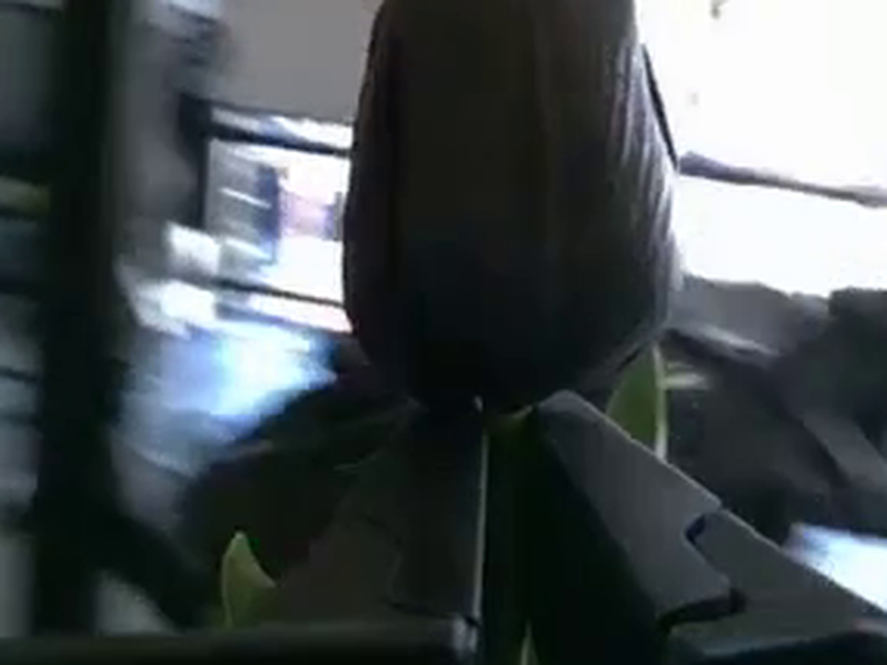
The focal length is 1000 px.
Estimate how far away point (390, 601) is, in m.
0.06
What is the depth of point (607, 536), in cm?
7.1
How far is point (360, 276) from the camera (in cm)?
9.7
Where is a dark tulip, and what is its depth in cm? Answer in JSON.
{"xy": [514, 273], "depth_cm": 9.2}
